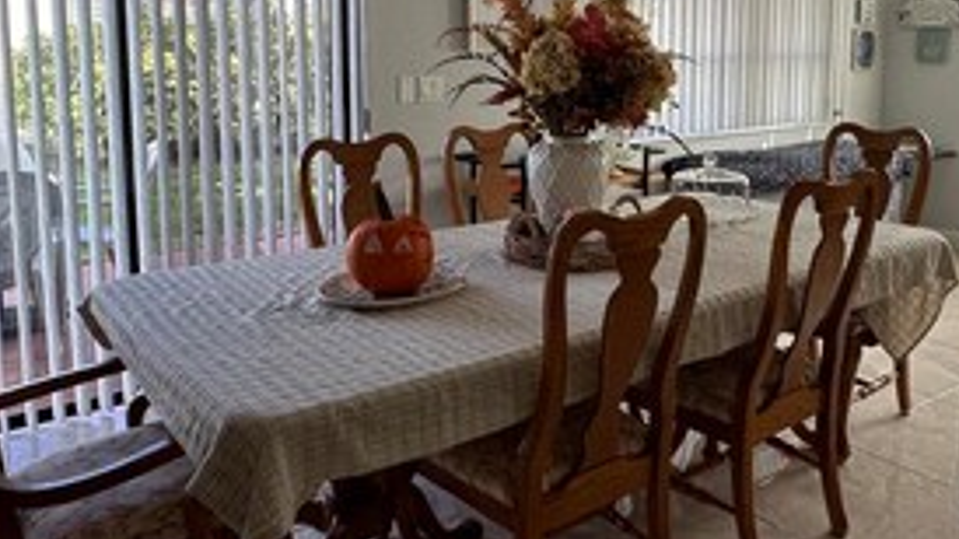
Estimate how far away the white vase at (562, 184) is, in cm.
256.6
